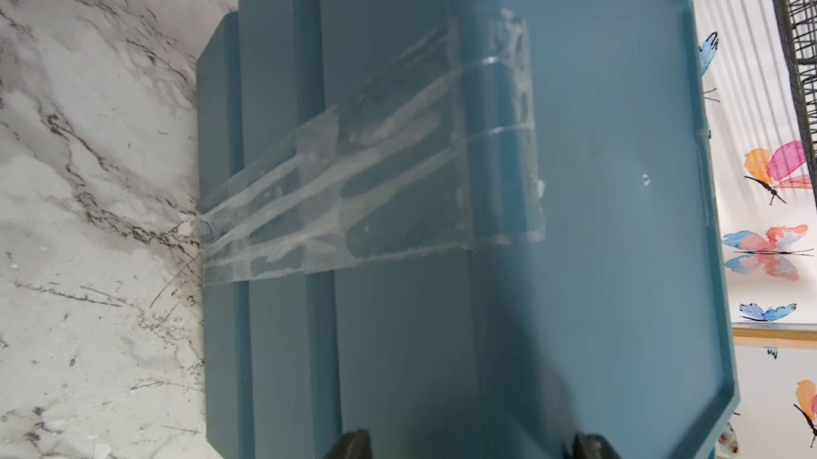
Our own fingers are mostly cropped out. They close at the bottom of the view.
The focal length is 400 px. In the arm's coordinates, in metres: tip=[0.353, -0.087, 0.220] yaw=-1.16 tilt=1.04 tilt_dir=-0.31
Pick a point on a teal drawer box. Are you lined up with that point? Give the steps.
Teal drawer box: at (571, 172)
Spot straight below the gripper: (469, 453)
Gap right in the picture ≈ 0.016 m
Gap up in the picture ≈ 0.065 m
Picture right, in the arm's axes = (cos(yaw), sin(yaw)) = (cos(-1.16), sin(-1.16)) = (0.399, -0.917)
Picture up, in the arm's axes = (-sin(yaw), cos(yaw)) = (0.917, 0.399)
Move = gap right × picture right + gap up × picture up = 0.016 × (0.399, -0.917) + 0.065 × (0.917, 0.399) = (0.066, 0.011) m
Target = tip + move = (0.353, -0.087) + (0.066, 0.011) = (0.419, -0.076) m
Distance to move = √(0.066² + 0.011²) = 0.067 m
Lined up (within 0.02 m)? 0.067 ≥ 0.02, so no
